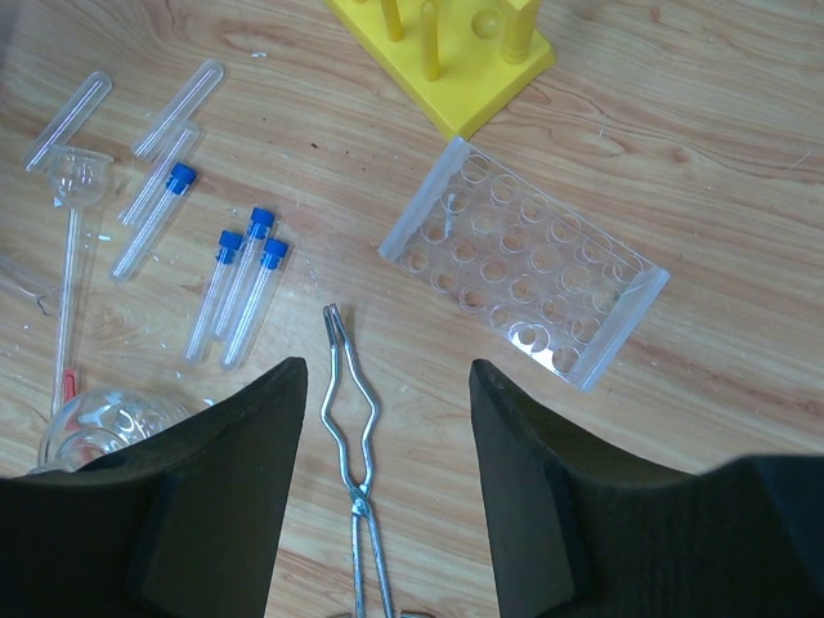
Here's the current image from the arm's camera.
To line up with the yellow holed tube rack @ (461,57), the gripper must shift right.
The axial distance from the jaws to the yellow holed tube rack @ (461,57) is 21.1 cm.
